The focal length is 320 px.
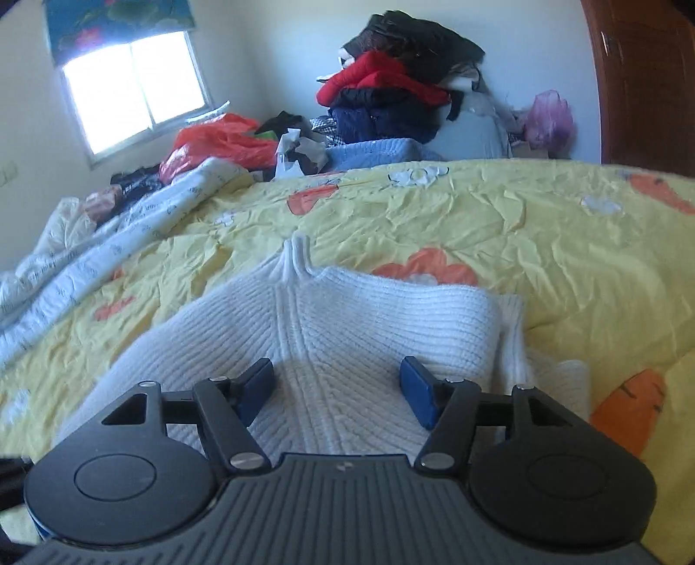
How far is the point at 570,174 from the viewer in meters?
0.376

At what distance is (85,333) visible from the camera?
359 mm

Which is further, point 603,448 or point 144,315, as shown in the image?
point 144,315

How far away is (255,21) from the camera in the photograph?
198.6cm

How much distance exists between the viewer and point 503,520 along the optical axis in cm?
4.0

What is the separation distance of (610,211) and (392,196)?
290 millimetres

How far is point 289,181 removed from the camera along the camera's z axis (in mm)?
662

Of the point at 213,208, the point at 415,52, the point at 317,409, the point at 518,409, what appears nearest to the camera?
the point at 518,409

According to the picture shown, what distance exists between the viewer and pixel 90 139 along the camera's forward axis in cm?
145.3

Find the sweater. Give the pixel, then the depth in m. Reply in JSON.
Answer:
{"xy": [356, 330], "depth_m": 0.161}

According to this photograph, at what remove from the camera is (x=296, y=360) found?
0.144m

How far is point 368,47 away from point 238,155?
3.647ft

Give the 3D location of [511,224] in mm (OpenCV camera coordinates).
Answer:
(175, -73, 304)

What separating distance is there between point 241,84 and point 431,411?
117.07 inches

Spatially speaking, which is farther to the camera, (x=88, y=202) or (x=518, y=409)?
(x=88, y=202)

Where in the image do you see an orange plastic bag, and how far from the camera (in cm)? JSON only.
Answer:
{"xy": [217, 139], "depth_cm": 89.7}

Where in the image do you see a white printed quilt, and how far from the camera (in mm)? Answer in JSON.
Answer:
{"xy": [109, 248], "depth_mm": 492}

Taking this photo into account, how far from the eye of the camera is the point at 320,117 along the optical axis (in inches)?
63.43

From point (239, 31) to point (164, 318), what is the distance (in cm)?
301.2

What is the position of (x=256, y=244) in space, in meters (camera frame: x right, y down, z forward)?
(-0.119, -0.066, 0.424)
